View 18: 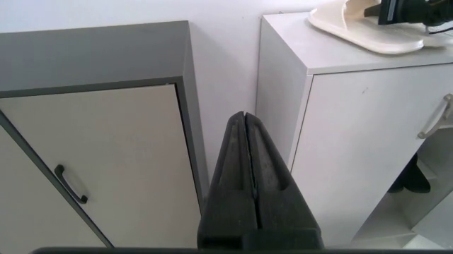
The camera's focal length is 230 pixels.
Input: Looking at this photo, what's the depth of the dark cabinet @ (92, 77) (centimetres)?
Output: Approximately 35.5 cm.
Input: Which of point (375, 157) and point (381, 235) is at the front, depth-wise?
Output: I'd say point (375, 157).
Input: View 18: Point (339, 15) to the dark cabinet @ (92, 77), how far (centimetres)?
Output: approx 47.6 cm
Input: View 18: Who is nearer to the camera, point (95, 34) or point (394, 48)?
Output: Point (394, 48) is closest.
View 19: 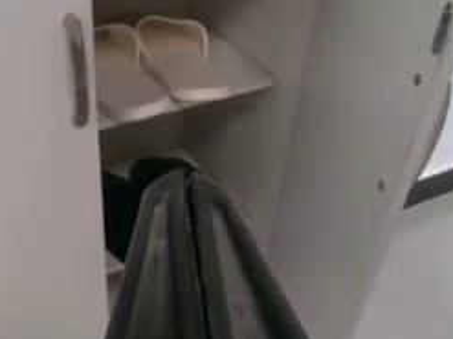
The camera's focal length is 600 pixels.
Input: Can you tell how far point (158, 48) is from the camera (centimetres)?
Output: The depth is 68.7 cm.
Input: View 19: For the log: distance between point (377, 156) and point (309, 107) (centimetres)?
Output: Straight line: 10.7 cm.
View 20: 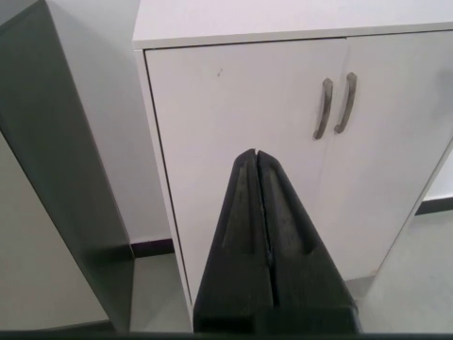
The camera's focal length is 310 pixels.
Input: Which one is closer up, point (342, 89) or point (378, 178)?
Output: Point (342, 89) is nearer.
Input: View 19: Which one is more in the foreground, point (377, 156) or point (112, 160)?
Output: point (377, 156)
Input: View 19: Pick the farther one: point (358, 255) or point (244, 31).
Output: Point (244, 31) is further.
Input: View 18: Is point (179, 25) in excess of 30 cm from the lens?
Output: Yes.
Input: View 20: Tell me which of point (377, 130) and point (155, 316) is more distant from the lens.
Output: I think point (155, 316).
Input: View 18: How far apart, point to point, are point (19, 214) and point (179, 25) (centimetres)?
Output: The distance is about 55.1 cm.
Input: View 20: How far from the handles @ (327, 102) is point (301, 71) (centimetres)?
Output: Roughly 6.2 cm in a straight line.
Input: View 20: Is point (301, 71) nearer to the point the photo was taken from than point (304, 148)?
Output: Yes.
